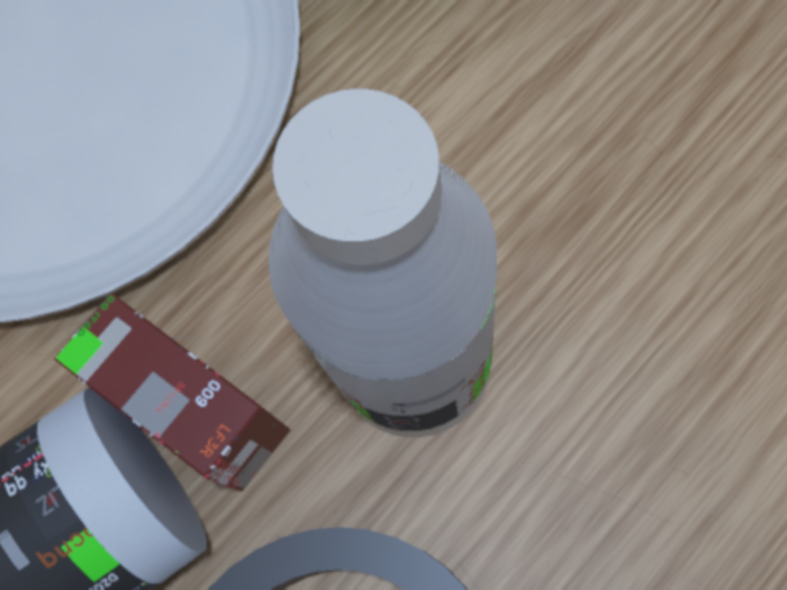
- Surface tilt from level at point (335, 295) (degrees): 68
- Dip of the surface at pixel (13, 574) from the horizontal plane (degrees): 21
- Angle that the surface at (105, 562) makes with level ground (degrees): 45
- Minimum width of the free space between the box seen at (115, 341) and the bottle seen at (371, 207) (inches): 0.8
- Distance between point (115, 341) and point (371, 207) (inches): 5.8
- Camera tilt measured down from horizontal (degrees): 73
